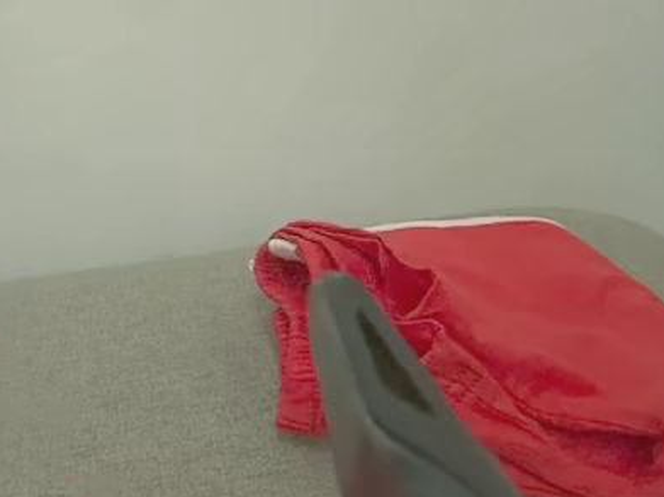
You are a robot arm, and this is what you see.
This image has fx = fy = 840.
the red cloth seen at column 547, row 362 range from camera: 0.286 meters
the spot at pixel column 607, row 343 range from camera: 0.320 meters
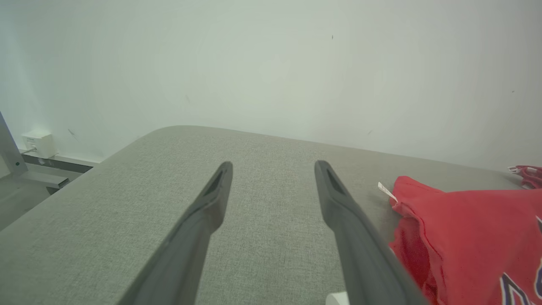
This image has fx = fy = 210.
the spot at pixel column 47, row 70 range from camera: 0.611 meters
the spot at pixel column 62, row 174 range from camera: 0.710 meters
